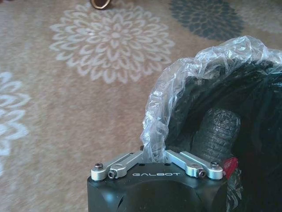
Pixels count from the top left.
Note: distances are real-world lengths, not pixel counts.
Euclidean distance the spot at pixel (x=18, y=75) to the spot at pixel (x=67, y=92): 16 centimetres.
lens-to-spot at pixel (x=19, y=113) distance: 46 centimetres.
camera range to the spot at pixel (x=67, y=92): 51 centimetres.
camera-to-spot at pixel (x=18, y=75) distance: 51 centimetres.
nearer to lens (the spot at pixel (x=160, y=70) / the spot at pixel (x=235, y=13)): The spot at pixel (x=160, y=70).
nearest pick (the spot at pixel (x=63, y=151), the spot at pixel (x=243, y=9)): The spot at pixel (x=63, y=151).
